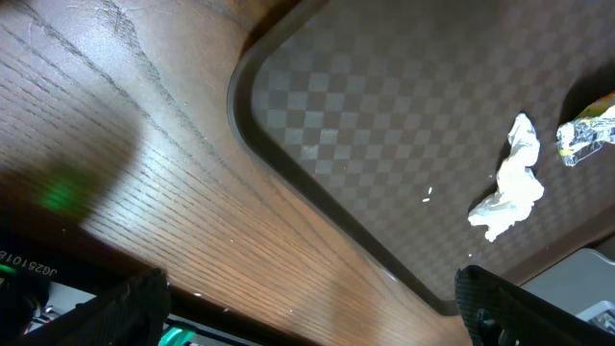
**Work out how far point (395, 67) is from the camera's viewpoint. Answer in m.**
Estimated at 0.202 meters.

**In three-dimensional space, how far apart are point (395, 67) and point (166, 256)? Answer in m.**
Around 0.222 meters, point to point.

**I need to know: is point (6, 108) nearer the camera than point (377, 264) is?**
Yes

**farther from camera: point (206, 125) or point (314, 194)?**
Point (314, 194), by depth.

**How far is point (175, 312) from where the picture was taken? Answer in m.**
Point (175, 312) sits about 0.270 meters away.

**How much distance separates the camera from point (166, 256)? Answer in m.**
Point (166, 256) sits about 0.248 meters away.

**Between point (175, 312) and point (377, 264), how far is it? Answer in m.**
Approximately 0.188 meters.

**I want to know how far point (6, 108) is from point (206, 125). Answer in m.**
About 0.102 meters apart.

